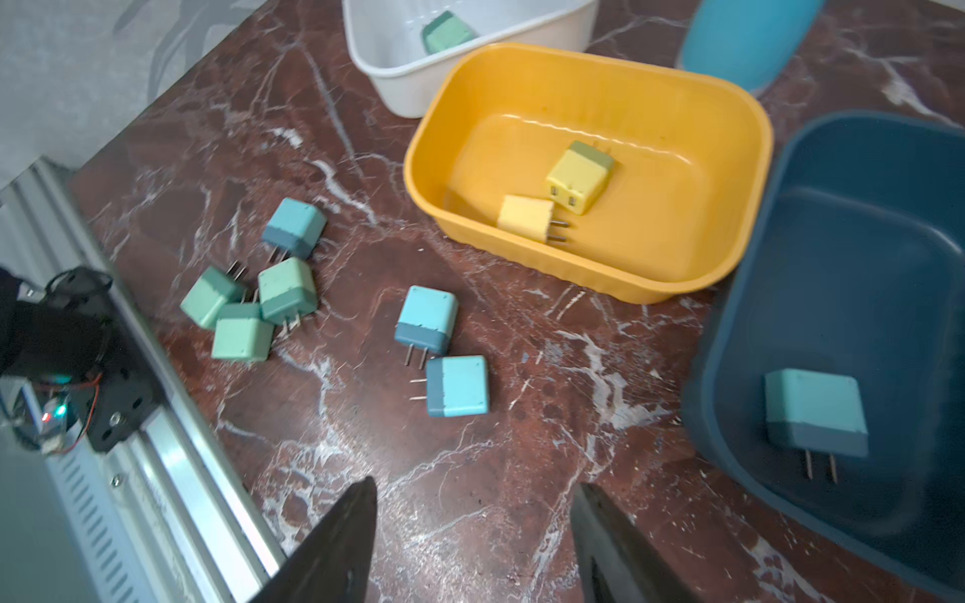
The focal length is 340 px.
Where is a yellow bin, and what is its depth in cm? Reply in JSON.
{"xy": [658, 241], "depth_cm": 28.1}
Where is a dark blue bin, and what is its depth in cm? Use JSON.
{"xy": [846, 296], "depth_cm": 24.6}
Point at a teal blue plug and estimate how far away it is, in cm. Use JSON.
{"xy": [457, 378], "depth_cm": 25.4}
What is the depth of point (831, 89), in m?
0.30
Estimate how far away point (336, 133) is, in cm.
38.0
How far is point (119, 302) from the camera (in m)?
0.36
